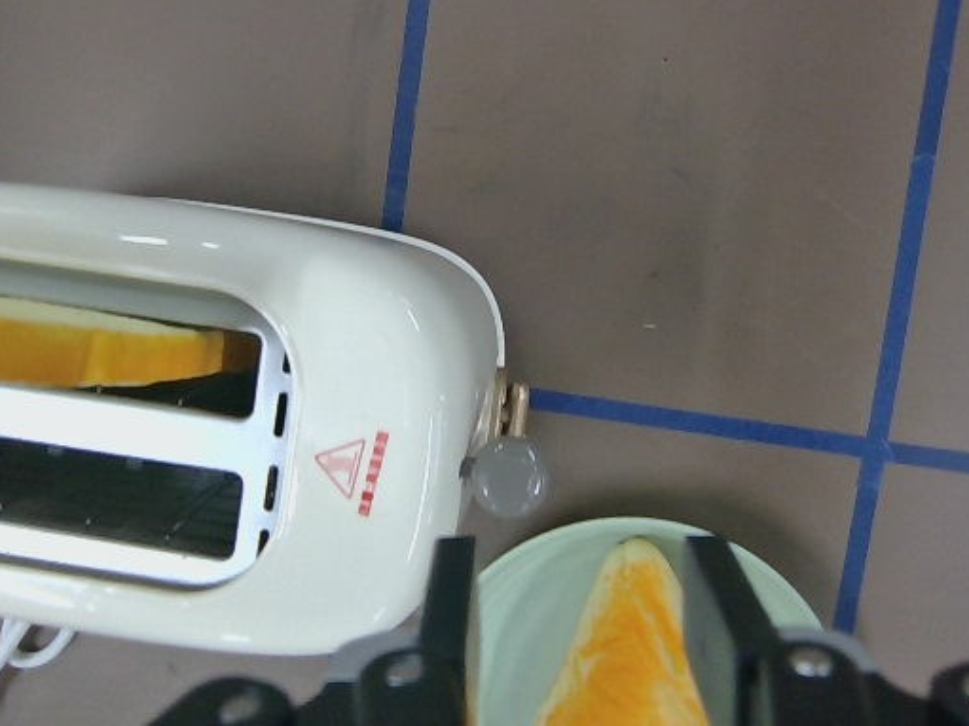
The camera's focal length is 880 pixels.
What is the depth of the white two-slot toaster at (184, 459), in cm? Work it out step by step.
True span ≈ 13.1 cm
Endpoints: (164, 641), (213, 206)
Apparent span = √((213 - 164)² + (641 - 206)²) = 438 px
Depth = focal length · true span / apparent span = 880 · 13.1 / 438 = 26.3 cm
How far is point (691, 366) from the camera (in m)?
0.41
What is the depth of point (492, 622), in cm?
41.8
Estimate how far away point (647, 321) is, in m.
0.41
